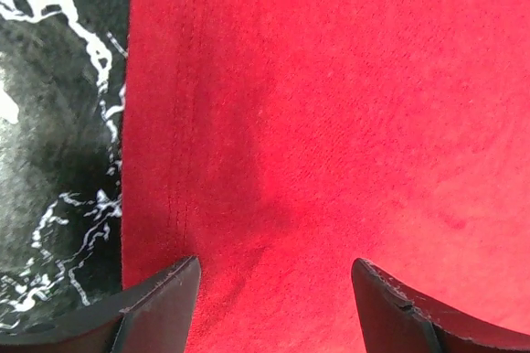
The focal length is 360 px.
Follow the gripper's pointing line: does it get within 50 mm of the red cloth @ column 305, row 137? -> yes
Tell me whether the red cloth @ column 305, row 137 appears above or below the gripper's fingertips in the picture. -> Above.
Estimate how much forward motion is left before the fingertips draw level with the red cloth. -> Approximately 49 mm.
